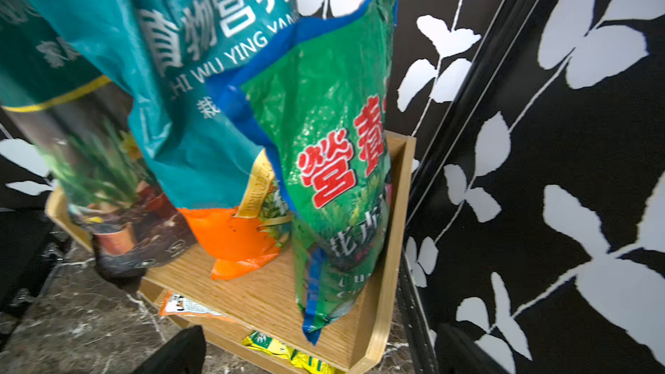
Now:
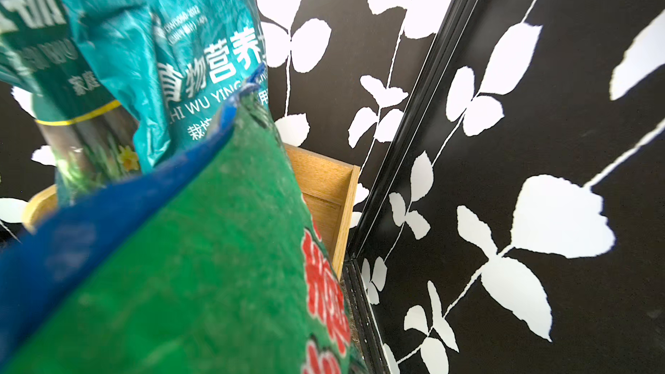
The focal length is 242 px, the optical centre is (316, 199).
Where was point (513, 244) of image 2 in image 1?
[640, 244]
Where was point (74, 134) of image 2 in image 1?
[53, 121]
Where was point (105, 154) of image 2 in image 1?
[101, 143]
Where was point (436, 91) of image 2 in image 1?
[523, 28]
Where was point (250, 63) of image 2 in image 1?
[273, 4]
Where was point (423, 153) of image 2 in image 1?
[497, 115]
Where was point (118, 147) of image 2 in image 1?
[119, 133]
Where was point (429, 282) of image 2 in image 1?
[494, 274]
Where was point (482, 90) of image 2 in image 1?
[608, 17]
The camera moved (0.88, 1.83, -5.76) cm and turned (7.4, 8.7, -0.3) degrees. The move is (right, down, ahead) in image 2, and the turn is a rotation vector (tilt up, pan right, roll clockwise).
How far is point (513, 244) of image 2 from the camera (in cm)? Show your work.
Same point in image 1: (640, 244)
Lens distortion: small
With the camera's turn undone = (640, 244) rotated by (-7.4, -8.7, 0.3) degrees = (561, 268)
Shift in x = 561 - 513 = 48 px
Pixels from centre = 561 - 316 = 245 px
Depth = (focal length * move right - pixels from centre * move ahead) / shift = (242 * 0.88 - 245 * (-5.76)) / 48 = (212.96 - (-1411.2)) / 48 = 1624.16 / 48 = 33.8 cm
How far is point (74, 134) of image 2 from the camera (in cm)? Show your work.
Same point in image 1: (53, 121)
Lens distortion: small
With the camera's turn undone = (53, 121) rotated by (-7.4, -8.7, 0.3) degrees = (-30, 140)
Shift in x = -30 - 74 = -104 px
Pixels from centre = -30 - 316 = -346 px
Depth = (focal length * move right - pixels from centre * move ahead) / shift = (242 * 0.88 - (-346) * (-5.76)) / (-104) = (212.96 - 1992.96) / (-104) = -1780 / (-104) = 17.1 cm
